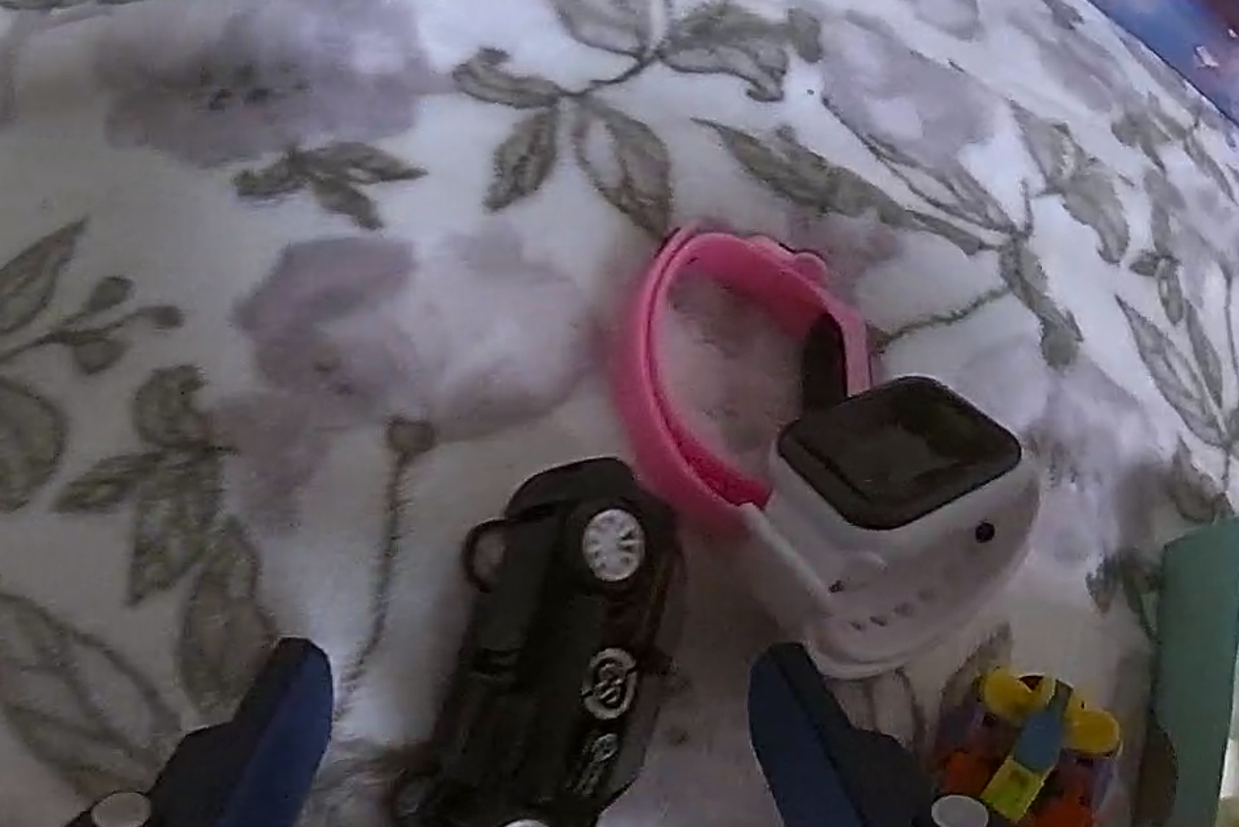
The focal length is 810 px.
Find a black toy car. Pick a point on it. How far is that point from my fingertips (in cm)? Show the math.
Where the fingertips would meet: at (533, 646), depth ≈ 13.1 cm
Black toy car: at (555, 696), depth ≈ 10.6 cm
Ahead = object depth - fingertip depth = 10.6 - 13.1 = -2.5 cm
Right of the fingertips ≈ 0.3 cm
Down from the fingertips ≈ 0.0 cm
Straight-line distance = √(ahead² + right² + down²) = √((-2.5)² + 0.3² + 0.0²) = 2.5 cm
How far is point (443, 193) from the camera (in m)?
0.16
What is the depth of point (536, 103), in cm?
17.4
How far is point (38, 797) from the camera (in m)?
0.11
